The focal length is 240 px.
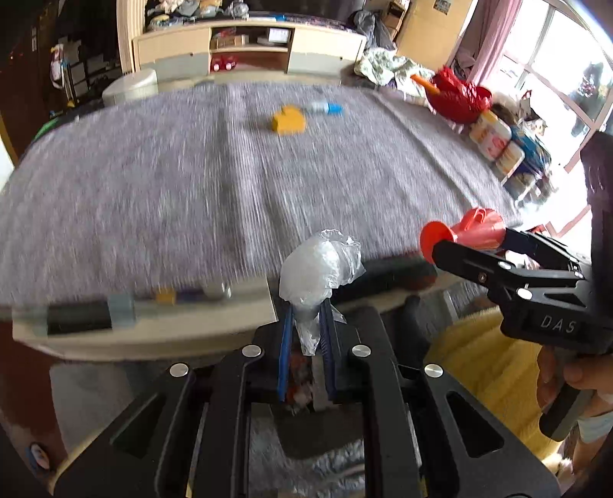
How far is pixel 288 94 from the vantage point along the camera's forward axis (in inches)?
13.86

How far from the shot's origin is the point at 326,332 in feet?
0.289

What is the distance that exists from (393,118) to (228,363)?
45.9 centimetres

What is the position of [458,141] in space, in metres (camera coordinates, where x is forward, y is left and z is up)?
(0.416, -0.343, 0.238)

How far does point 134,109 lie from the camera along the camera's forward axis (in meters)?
0.272

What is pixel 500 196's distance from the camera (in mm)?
330

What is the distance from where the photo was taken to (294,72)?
4.007 feet

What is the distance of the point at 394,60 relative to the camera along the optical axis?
4.021 feet

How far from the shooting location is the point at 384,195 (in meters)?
0.243

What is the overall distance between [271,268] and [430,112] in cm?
59.0

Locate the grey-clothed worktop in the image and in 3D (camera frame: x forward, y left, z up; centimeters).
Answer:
(192, 184), at (20.3, 11.1, 6.0)

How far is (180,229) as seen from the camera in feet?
0.571

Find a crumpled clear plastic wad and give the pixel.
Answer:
[320, 268]

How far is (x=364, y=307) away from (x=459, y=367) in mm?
241

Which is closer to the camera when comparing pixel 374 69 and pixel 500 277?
pixel 500 277

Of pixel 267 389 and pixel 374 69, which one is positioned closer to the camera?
pixel 267 389

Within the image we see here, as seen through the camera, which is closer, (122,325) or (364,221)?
(364,221)

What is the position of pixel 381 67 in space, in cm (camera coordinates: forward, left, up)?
(122.1, -50.8, 123.7)

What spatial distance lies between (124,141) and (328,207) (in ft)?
0.953
